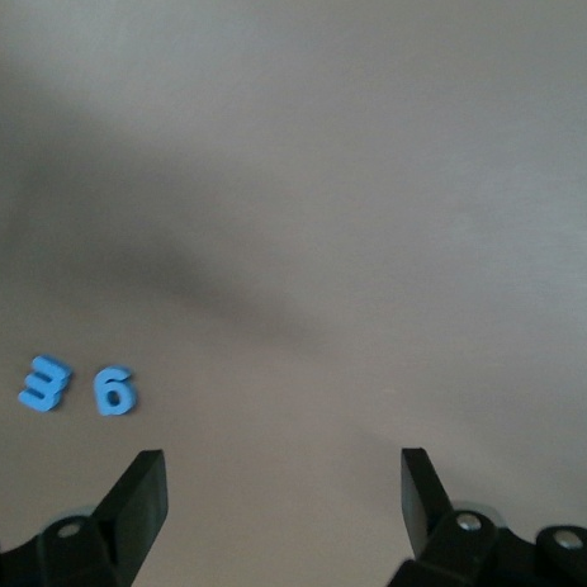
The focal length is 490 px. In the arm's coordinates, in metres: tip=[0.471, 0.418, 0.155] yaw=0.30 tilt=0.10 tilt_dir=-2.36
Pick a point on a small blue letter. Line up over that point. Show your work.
Small blue letter: at (114, 391)
Where the gripper would land: (318, 337)
Gap right in the picture ≈ -0.138 m
Gap up in the picture ≈ -0.038 m
Picture right, in the arm's axes = (cos(yaw), sin(yaw)) = (cos(0.30), sin(0.30)) = (0.955, 0.296)
Picture up, in the arm's axes = (-sin(yaw), cos(yaw)) = (-0.296, 0.955)
Move = gap right · picture right + gap up · picture up = -0.138 · (0.955, 0.296) + (-0.038) · (-0.296, 0.955) = (-0.121, -0.077) m
New position = tip + move = (0.471, 0.418) + (-0.121, -0.077) = (0.350, 0.341) m
Distance to move = √((-0.121)² + (-0.077)²) = 0.143 m
Lined up already (within 0.02 m)? 0.143 ≥ 0.02, so no
